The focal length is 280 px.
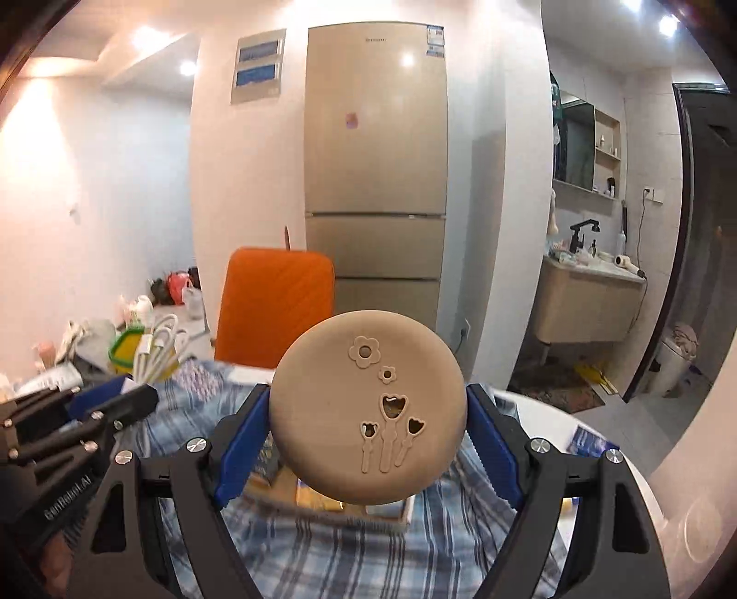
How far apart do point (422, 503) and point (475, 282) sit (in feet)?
4.068

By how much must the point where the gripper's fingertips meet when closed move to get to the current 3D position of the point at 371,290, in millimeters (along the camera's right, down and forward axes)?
(10, -114, 972)

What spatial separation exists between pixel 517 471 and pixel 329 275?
609 mm

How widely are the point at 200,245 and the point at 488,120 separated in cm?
180.4

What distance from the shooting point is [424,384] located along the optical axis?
0.108m

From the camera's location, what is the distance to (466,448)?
325mm

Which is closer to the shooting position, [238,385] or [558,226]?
[238,385]

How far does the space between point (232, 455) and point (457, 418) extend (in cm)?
8.3

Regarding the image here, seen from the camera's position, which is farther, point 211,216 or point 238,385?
point 211,216

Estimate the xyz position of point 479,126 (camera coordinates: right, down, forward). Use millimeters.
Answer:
(567, -942, 1140)

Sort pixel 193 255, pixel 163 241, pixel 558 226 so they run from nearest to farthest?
pixel 558 226
pixel 163 241
pixel 193 255

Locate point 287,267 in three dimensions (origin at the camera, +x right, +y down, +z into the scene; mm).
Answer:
(-199, -108, 673)

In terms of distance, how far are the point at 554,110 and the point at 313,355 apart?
144.1cm

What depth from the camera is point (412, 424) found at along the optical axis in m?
0.100

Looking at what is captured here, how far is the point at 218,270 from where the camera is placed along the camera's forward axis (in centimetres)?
164.6

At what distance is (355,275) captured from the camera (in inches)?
42.48

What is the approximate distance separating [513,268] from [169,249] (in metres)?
3.373

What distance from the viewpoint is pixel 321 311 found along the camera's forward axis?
65.4 centimetres

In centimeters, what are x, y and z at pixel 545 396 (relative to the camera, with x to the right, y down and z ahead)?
(108.5, 52.1, 142.9)

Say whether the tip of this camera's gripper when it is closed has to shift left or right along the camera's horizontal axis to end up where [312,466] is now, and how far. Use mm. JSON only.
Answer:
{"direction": "left", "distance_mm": 22}

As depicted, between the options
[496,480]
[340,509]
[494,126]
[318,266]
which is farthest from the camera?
[494,126]

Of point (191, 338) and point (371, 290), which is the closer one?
point (371, 290)

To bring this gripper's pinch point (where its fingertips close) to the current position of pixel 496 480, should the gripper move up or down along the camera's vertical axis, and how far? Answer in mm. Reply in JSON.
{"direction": "down", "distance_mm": 18}

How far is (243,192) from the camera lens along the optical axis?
143.1cm

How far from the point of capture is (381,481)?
3.50 inches

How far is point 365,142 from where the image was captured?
86.8 centimetres

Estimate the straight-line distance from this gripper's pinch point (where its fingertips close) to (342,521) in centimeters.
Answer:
23.0
